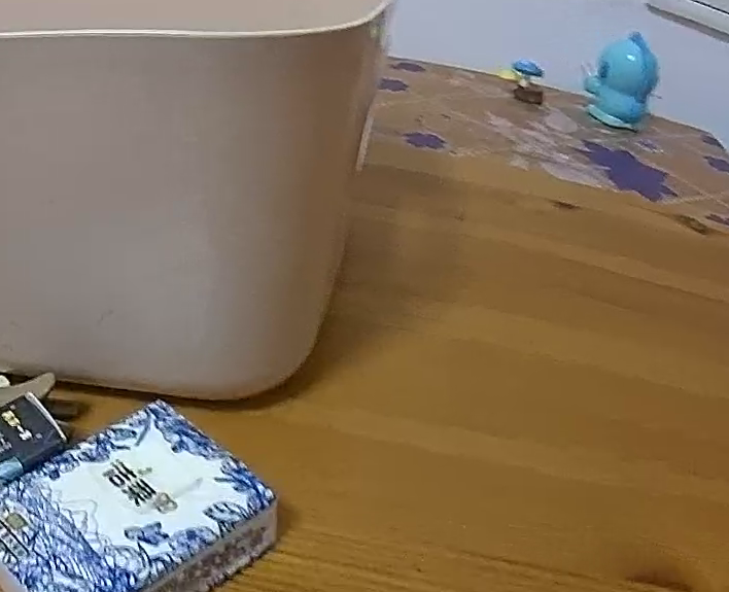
* **line length the surface at (669, 389) to the surface at (391, 46):** 40 cm
* **the surface at (246, 211) to the surface at (634, 183) dist:** 33 cm
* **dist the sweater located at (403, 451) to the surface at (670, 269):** not found
